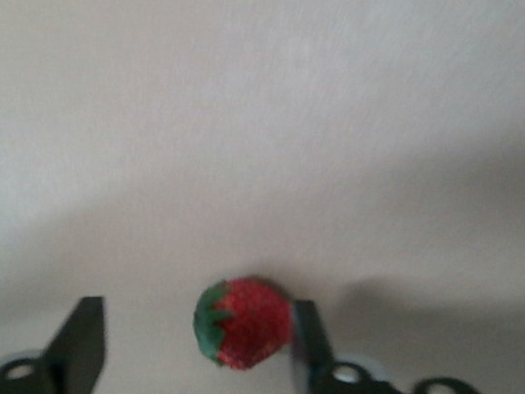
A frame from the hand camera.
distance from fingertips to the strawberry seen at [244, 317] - 3 cm
